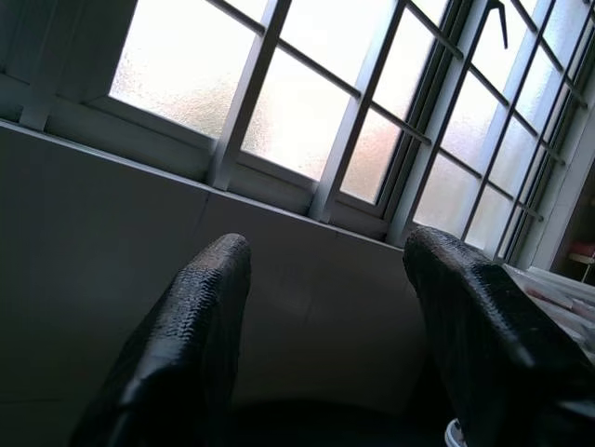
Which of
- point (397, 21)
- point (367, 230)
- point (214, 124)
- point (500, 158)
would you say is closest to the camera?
point (214, 124)

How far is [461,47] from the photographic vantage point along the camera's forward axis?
69.0 centimetres

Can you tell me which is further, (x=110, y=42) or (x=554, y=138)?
(x=554, y=138)

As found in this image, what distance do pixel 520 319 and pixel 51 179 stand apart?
1.124 ft

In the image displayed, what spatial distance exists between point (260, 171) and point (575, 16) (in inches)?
36.44

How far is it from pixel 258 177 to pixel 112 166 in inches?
8.37

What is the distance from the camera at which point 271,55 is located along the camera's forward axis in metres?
0.445

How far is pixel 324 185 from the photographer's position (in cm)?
56.5

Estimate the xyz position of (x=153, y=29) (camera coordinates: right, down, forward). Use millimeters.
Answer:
(-153, -201, 400)

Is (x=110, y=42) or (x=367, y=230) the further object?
(x=367, y=230)

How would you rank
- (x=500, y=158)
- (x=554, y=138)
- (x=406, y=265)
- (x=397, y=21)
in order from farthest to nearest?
1. (x=554, y=138)
2. (x=500, y=158)
3. (x=397, y=21)
4. (x=406, y=265)

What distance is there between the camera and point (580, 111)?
3.448 ft

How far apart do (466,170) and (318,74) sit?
17.41 inches

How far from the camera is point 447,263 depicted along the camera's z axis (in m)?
0.080

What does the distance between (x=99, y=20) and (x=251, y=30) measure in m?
0.157

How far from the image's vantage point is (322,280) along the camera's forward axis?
511 mm

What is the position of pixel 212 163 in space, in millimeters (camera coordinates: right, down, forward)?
(-104, -67, 458)

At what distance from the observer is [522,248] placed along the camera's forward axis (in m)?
1.075

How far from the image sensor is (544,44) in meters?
0.871

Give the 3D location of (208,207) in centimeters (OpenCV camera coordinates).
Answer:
(-9.2, -1.2, 38.9)

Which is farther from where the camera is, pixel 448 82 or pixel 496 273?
pixel 448 82

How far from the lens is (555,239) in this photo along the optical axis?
3.404ft

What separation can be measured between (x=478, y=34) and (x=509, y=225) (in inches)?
18.43
